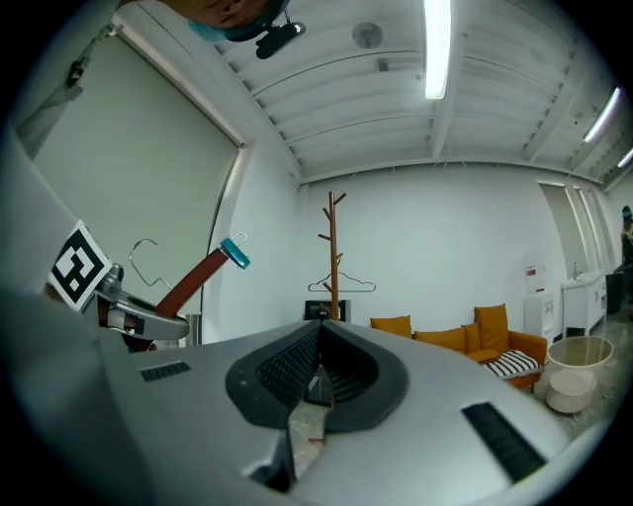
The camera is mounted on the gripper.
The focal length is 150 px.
- How far is pixel (380,211) from me, looking through this camera? A rough figure will do.
- 1.8 metres
- 0.5 metres — is the coat stand at (334,247) closer than that to the camera? Answer yes or no.
- no
- Along the viewing direction, how far away is pixel (319,280)? A rough figure will do.
- 1.9 metres
- distance camera pixel (196,214)
A rough figure will do.
- 1.0 metres
- Pixel (351,279) — depth? A rough figure will do.
- 1.7 metres
- depth of pixel (406,160)
A rough figure will do.
- 1.7 metres
